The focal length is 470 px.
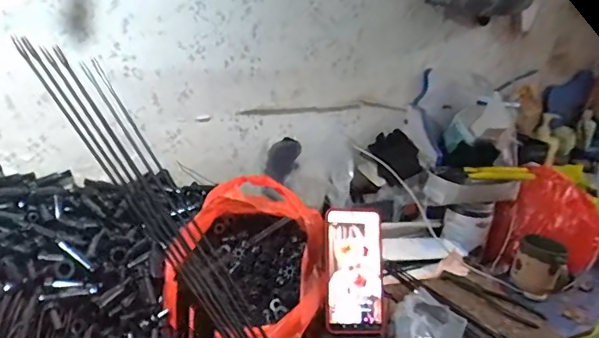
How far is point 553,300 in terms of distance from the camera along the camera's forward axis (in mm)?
911

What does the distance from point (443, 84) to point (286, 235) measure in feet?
1.879

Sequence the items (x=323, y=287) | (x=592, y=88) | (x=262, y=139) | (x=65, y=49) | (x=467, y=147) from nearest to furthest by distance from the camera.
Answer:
1. (x=323, y=287)
2. (x=65, y=49)
3. (x=262, y=139)
4. (x=467, y=147)
5. (x=592, y=88)

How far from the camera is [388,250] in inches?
35.45

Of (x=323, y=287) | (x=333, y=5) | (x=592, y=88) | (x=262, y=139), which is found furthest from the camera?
(x=592, y=88)

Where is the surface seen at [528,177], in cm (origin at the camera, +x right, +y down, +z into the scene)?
(46.5, 1.6, 95.3)

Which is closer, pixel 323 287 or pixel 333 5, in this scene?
pixel 323 287

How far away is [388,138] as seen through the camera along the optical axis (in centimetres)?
103.7

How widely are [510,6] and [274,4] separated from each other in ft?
1.650

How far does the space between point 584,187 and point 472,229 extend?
1.225ft

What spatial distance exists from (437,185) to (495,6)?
37.3 centimetres

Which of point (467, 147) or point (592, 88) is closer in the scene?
point (467, 147)

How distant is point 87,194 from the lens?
80.7cm

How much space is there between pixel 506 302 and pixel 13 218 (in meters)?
0.810

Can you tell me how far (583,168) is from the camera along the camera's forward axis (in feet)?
3.792

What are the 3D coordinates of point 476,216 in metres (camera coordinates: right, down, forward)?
(0.358, 0.095, 0.948)

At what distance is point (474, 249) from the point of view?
3.167 ft

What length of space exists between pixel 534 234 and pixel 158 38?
0.802 m

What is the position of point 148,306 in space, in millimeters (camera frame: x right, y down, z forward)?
(-193, 177, 603)

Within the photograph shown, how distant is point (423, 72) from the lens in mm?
1059

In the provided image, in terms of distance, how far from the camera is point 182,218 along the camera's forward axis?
791mm

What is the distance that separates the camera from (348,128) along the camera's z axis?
39.94 inches

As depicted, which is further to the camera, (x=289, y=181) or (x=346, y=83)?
(x=346, y=83)
